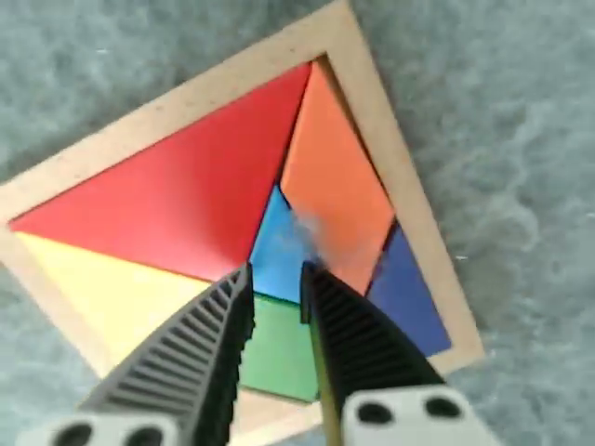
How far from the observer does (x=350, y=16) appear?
10.3 cm

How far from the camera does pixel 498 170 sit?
12.6 cm

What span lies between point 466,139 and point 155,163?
8.8 centimetres

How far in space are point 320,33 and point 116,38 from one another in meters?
0.05

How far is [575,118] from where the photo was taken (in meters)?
0.12

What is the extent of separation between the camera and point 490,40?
0.371ft

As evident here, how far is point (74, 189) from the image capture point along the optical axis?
0.12 m

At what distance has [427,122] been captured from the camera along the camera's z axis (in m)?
0.12

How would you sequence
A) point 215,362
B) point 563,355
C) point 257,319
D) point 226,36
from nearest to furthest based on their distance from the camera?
1. point 215,362
2. point 226,36
3. point 257,319
4. point 563,355

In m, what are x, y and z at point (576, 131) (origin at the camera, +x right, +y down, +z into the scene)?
(0.082, -0.027, 0.122)

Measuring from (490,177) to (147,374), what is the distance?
10.7 cm

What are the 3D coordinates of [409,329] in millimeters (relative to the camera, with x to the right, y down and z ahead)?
(37, 34, 137)

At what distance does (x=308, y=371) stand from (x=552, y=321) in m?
0.09

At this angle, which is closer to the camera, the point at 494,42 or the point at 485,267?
the point at 494,42

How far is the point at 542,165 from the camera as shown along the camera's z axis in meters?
0.13

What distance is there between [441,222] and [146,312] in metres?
0.10

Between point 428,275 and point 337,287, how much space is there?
0.113ft

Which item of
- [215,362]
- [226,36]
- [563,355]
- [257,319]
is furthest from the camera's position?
[563,355]

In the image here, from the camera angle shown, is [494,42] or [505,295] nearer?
[494,42]

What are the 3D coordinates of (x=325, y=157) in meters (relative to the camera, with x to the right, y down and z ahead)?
(0.008, -0.018, 0.115)

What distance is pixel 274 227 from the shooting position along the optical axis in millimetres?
122

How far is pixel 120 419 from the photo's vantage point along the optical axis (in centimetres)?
7.0
